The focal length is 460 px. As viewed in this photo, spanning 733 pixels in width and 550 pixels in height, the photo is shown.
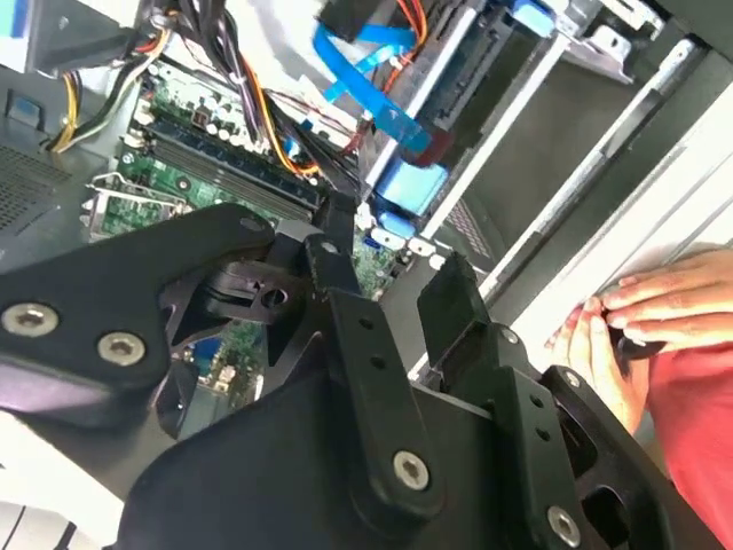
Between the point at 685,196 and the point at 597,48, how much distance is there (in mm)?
286

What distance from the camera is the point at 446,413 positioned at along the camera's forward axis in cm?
8.5

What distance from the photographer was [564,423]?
0.106 metres

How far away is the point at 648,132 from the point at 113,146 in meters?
0.357

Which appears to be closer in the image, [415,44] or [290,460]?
[290,460]

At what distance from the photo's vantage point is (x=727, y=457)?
57.4 cm

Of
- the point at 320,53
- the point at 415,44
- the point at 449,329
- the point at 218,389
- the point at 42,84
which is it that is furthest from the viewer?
the point at 218,389

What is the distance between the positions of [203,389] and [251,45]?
0.980 ft

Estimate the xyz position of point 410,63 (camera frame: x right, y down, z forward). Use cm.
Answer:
(2.6, -11.8, 25.6)

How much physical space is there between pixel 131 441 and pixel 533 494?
0.059 meters

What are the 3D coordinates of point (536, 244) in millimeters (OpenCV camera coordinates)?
(86, -14, 226)

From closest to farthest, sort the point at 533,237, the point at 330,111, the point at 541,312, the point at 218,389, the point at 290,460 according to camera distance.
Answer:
the point at 290,460 → the point at 533,237 → the point at 330,111 → the point at 218,389 → the point at 541,312

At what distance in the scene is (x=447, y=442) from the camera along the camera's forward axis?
0.257 feet

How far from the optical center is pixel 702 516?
0.587 meters

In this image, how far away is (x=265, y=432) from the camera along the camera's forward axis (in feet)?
0.214

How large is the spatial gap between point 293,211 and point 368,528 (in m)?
0.326

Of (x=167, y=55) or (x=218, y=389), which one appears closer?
(x=167, y=55)

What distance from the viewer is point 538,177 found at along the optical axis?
271 mm

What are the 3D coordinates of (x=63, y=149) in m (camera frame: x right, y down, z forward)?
(-0.223, -0.092, 0.333)

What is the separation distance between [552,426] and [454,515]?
0.100 ft

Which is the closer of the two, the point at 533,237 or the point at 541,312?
the point at 533,237

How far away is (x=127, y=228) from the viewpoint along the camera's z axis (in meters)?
0.380

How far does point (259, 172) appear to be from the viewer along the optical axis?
343 mm
